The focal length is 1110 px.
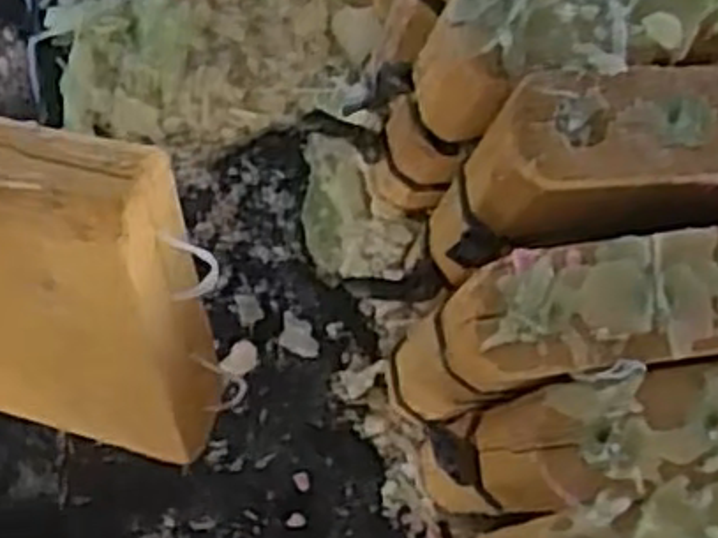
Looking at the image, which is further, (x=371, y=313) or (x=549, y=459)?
(x=371, y=313)

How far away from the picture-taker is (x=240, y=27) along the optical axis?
24.52 inches

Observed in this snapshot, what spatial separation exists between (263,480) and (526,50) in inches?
10.85

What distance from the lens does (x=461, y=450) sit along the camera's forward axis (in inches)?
18.78

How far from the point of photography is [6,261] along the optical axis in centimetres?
37.4

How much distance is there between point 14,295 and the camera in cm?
39.0

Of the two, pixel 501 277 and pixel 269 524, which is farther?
pixel 269 524

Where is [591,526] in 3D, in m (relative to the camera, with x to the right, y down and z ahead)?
(0.078, 0.087, 0.388)

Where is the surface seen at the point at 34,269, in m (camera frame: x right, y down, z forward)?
(-0.111, 0.000, 0.372)

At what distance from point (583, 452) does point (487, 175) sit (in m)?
0.11

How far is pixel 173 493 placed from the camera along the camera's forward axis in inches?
22.77

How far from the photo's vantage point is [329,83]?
624 mm

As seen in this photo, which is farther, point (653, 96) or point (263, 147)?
point (263, 147)

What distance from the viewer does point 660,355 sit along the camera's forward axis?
403mm

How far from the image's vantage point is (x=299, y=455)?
590 millimetres

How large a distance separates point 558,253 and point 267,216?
24.5 centimetres

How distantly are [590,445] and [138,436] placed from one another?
179mm

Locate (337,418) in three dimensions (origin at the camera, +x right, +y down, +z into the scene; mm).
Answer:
(-12, 80, 596)

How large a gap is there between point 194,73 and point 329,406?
198 millimetres

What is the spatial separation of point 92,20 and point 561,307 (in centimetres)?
33.9

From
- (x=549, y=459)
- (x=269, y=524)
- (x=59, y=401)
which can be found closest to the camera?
(x=549, y=459)

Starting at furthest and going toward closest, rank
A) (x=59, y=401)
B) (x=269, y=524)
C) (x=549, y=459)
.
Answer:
1. (x=269, y=524)
2. (x=59, y=401)
3. (x=549, y=459)

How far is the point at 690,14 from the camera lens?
435 mm
